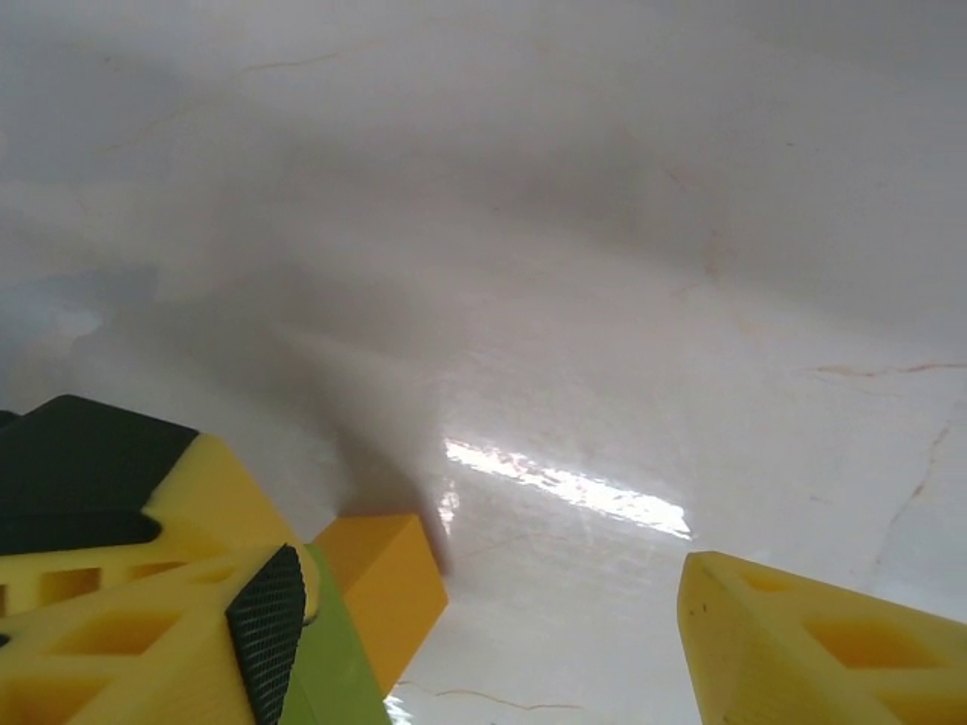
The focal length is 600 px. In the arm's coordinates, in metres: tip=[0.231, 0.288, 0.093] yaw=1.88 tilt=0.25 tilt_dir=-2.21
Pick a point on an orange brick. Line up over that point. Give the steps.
Orange brick: pixel (380, 586)
Going straight down, the gripper lands at: (529, 409)
Gap right in the picture: about -0.036 m
Gap up in the picture: about -0.042 m
Picture right, in the arm's axes = (cos(yaw), sin(yaw)) = (cos(1.88), sin(1.88)) = (-0.304, 0.953)
Picture up, in the arm's axes = (-sin(yaw), cos(yaw)) = (-0.953, -0.304)
Move = gap right * picture right + gap up * picture up = -0.036 * (-0.304, 0.953) + (-0.042) * (-0.953, -0.304) = (0.051, -0.022) m
Target = tip + move = (0.231, 0.288) + (0.051, -0.022) = (0.282, 0.266) m
Distance to move = sqrt(0.051^2 + (-0.022)^2) = 0.056 m
Already lined up (within 0.02 m)? 0.056 >= 0.02, so no
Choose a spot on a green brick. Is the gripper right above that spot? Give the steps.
Green brick: pixel (334, 681)
Going straight down, the gripper lands at: (529, 409)
Gap right in the picture: about -0.036 m
Gap up in the picture: about -0.044 m
Picture right, in the arm's axes = (cos(yaw), sin(yaw)) = (cos(1.88), sin(1.88)) = (-0.304, 0.953)
Picture up, in the arm's axes = (-sin(yaw), cos(yaw)) = (-0.953, -0.304)
Move = gap right * picture right + gap up * picture up = -0.036 * (-0.304, 0.953) + (-0.044) * (-0.953, -0.304) = (0.053, -0.021) m
Target = tip + move = (0.231, 0.288) + (0.053, -0.021) = (0.284, 0.267) m
Distance to move = sqrt(0.053^2 + (-0.021)^2) = 0.057 m
Lined up (within 0.02 m)? 0.057 >= 0.02, so no
